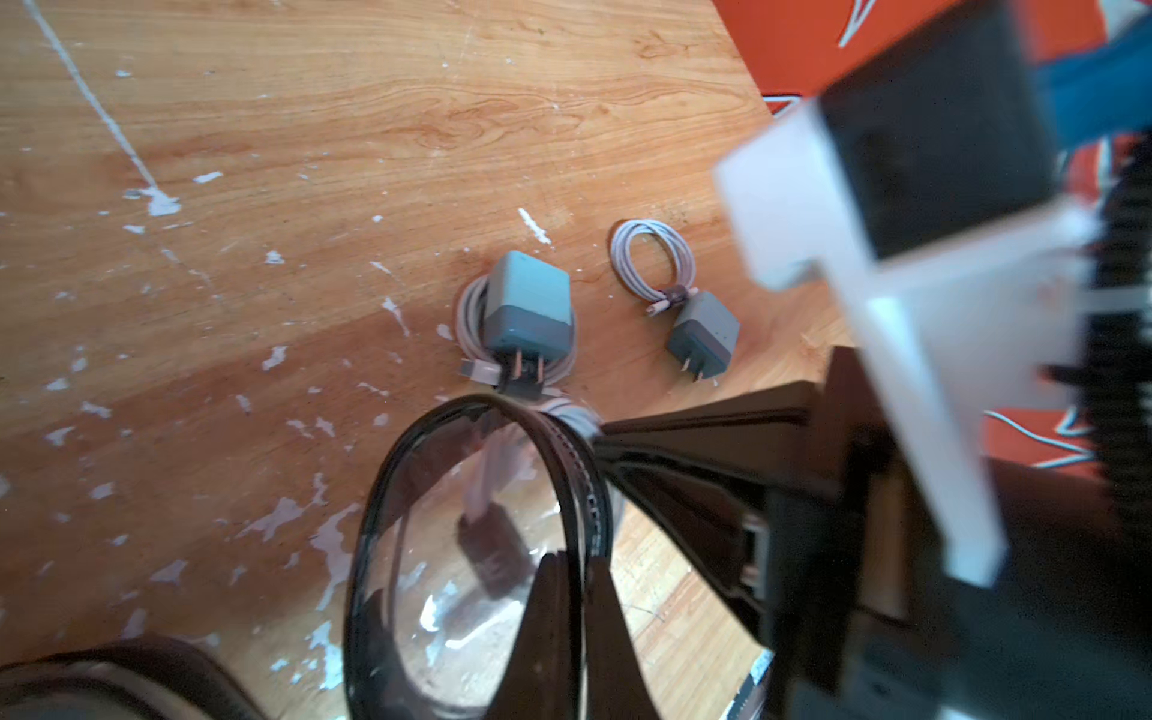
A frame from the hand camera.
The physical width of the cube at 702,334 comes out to 5 centimetres.
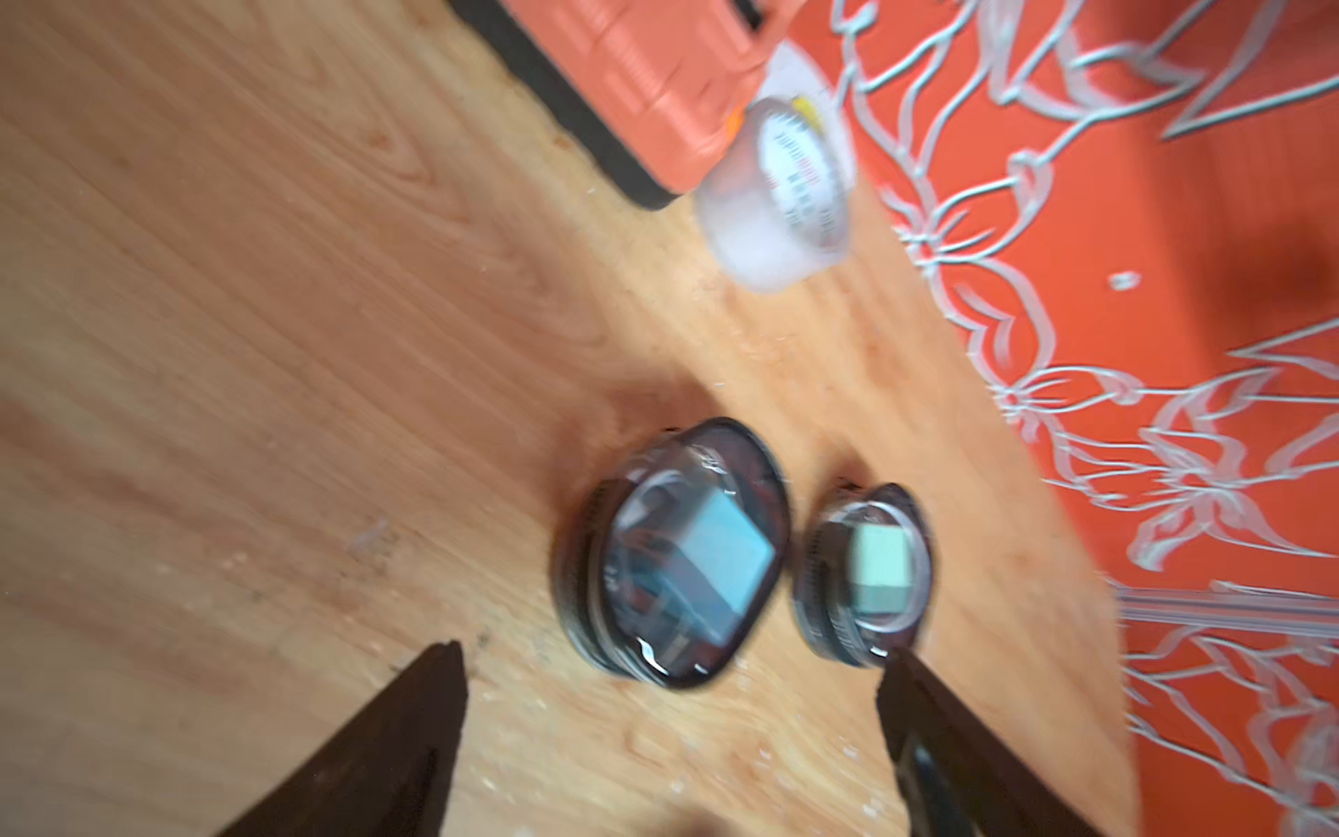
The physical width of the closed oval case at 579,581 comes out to 8 centimetres.
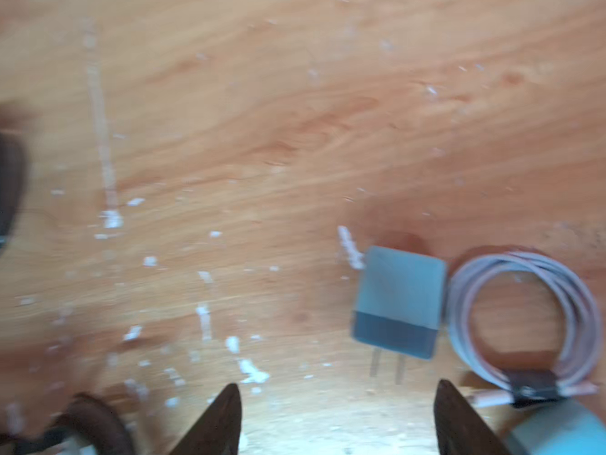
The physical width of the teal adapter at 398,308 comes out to 4 centimetres.
